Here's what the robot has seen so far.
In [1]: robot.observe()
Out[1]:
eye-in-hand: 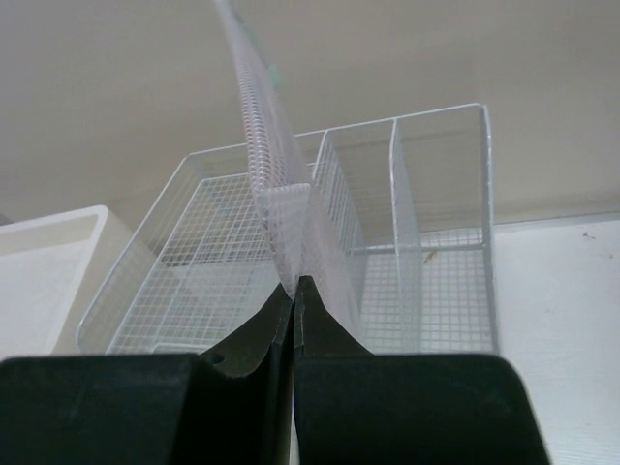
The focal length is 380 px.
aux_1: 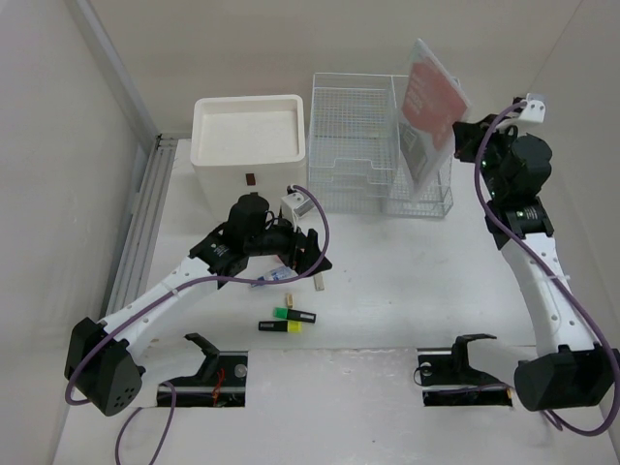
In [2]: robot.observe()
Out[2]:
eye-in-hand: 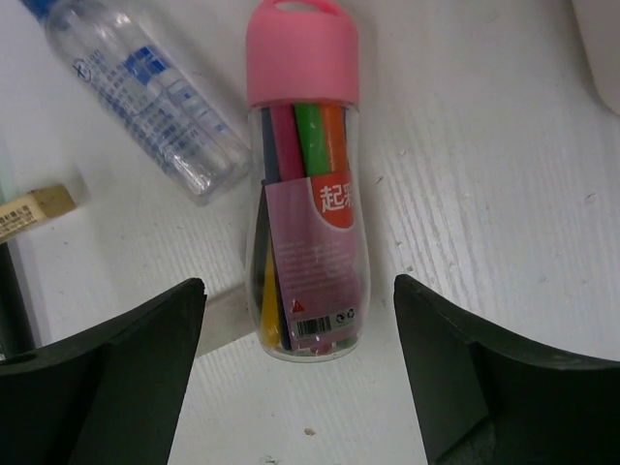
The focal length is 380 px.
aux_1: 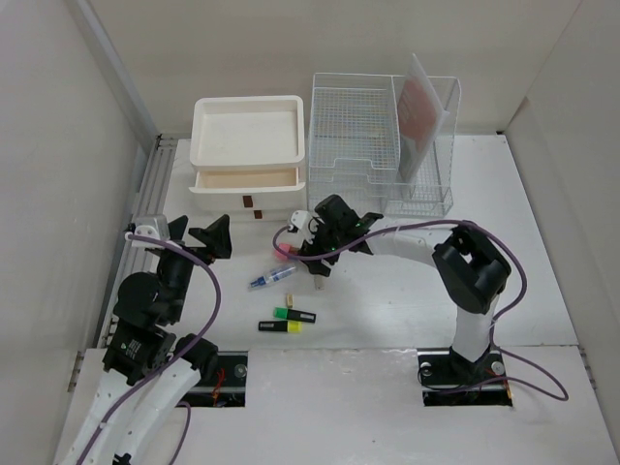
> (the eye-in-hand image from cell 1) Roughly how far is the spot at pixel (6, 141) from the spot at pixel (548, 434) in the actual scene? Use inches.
Approximately 34.2 inches.
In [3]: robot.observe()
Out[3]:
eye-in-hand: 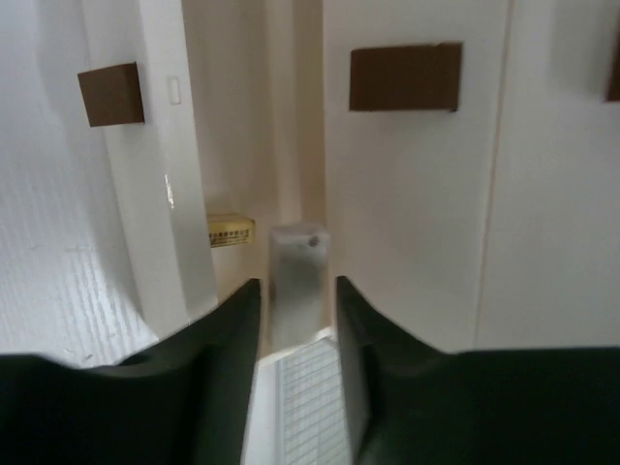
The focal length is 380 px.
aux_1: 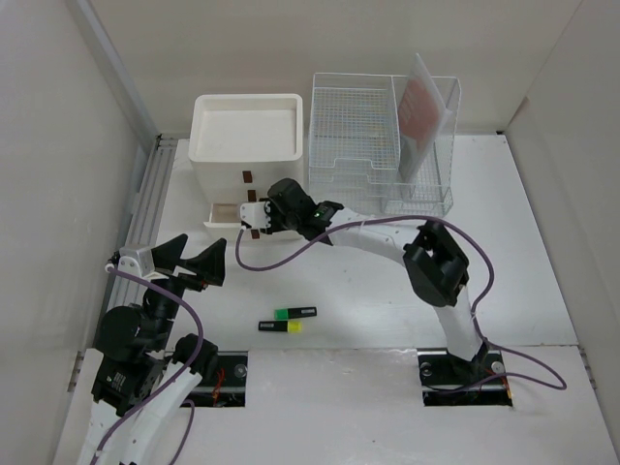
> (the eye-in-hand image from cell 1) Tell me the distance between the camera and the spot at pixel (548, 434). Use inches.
Maybe 15.8 inches.
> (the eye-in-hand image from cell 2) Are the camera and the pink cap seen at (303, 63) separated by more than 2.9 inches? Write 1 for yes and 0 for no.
1
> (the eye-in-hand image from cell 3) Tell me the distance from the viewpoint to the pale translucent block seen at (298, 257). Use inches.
Looks like 5.5 inches.
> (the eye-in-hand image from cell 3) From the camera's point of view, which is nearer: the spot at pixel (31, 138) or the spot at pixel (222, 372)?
Going with the spot at pixel (222, 372).
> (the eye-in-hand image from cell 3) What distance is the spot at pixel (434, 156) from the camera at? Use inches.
5.1 inches.
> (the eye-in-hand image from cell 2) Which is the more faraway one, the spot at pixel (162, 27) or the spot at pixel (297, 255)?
The spot at pixel (162, 27) lies farther out.
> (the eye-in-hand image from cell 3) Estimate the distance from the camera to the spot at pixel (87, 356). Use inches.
It's about 7.9 inches away.
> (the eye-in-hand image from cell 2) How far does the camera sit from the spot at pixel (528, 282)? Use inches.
Its depth is about 6.9 inches.
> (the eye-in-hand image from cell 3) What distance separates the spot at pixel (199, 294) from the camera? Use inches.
5.7 inches or so.
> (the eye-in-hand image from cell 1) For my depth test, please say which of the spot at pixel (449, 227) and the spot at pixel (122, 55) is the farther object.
I'd go with the spot at pixel (449, 227).
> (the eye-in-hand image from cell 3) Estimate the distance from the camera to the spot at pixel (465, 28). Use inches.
I'd estimate 4.5 inches.
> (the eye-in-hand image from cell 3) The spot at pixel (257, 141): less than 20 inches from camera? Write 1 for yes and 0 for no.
1
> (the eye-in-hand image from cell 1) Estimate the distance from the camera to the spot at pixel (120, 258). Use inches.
17.1 inches or so.
